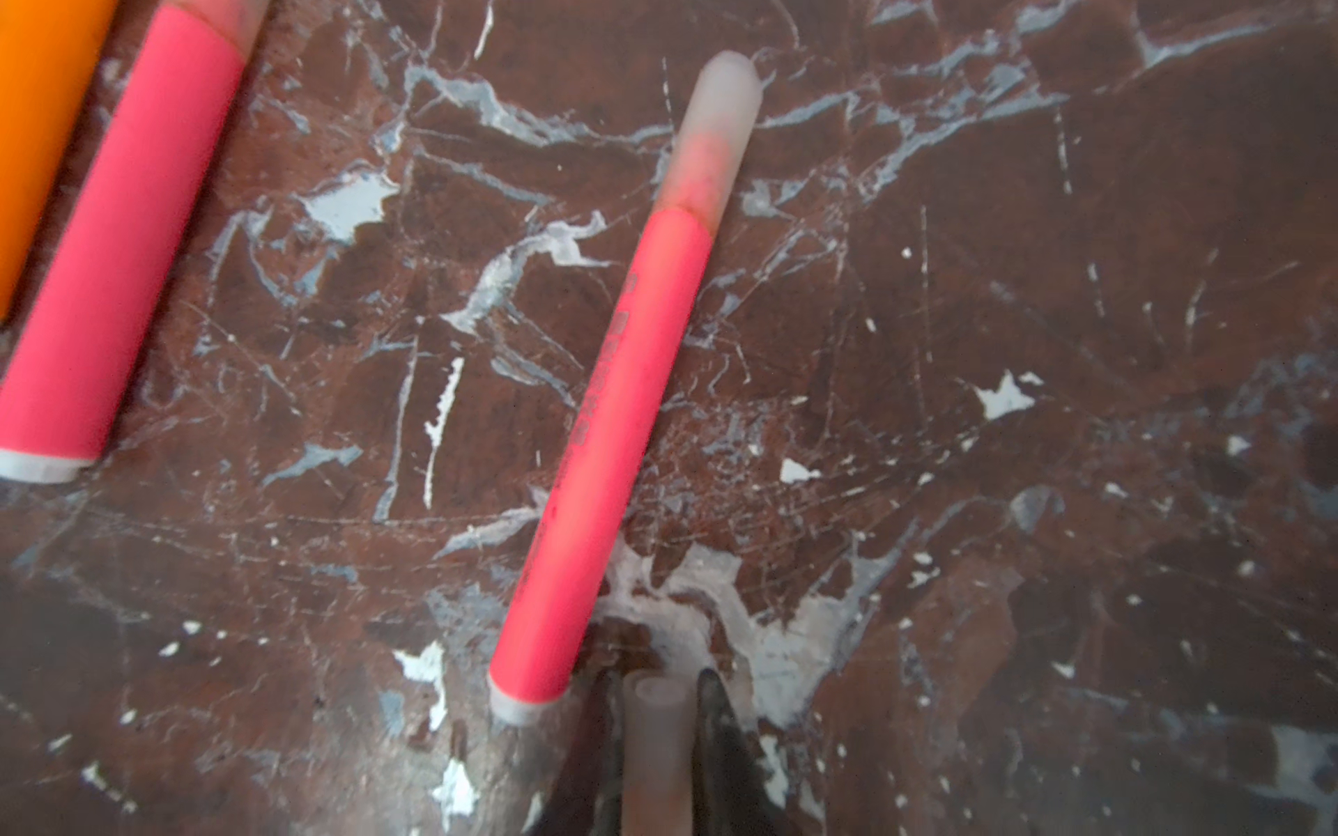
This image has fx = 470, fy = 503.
Q: where is the translucent pen cap at 713,134 relative to the pink pen at 620,407 in camera left/right, up/down, forward/back terms? Round it.
A: 1 inch right, then 2 inches up, then 0 inches forward.
Q: Robot gripper fingers open to 1 inch: is the pink pen at 620,407 too wide to fit between them? Reply YES or NO.
A: NO.
Q: Does the translucent pen cap at 713,134 measure less than 1 inch in width? Reply YES or NO.
A: YES.
